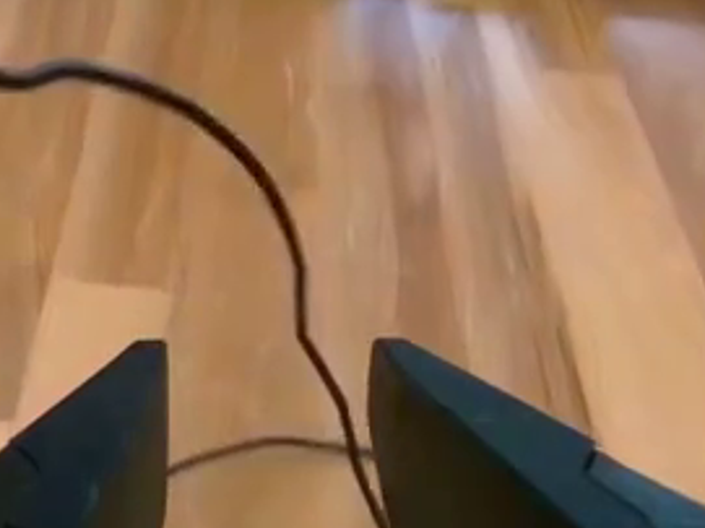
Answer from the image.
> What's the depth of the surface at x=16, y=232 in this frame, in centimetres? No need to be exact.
27 centimetres
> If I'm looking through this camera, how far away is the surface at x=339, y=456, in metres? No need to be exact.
0.24 metres
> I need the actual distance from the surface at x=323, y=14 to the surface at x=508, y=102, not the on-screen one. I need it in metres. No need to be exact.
0.09 metres
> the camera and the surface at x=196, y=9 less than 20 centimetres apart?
No
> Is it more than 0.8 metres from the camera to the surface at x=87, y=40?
No
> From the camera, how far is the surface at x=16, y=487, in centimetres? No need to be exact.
6 centimetres
